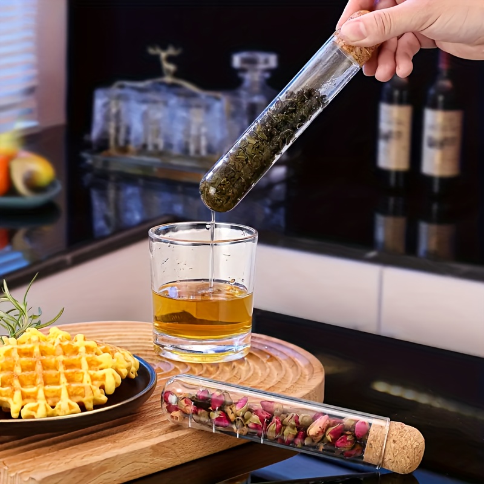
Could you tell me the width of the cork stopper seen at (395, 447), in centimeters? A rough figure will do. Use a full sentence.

To grasp the cork stopper seen at (395, 447), the gripper must open about 3 centimeters.

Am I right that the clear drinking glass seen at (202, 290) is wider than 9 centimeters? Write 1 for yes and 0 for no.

0

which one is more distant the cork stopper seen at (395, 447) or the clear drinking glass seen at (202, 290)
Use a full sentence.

Of the cork stopper seen at (395, 447) and the clear drinking glass seen at (202, 290), the one sitting further away is the clear drinking glass.

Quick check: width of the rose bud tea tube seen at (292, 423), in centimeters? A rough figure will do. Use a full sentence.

The rose bud tea tube seen at (292, 423) is approximately 3 centimeters in width.

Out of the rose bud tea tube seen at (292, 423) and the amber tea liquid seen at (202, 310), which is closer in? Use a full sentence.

Between the rose bud tea tube seen at (292, 423) and the amber tea liquid seen at (202, 310), the one more in the foreground is the rose bud tea tube.

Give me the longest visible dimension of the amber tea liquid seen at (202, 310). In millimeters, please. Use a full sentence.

A ruler laid along the amber tea liquid seen at (202, 310) would read about 67 millimeters.

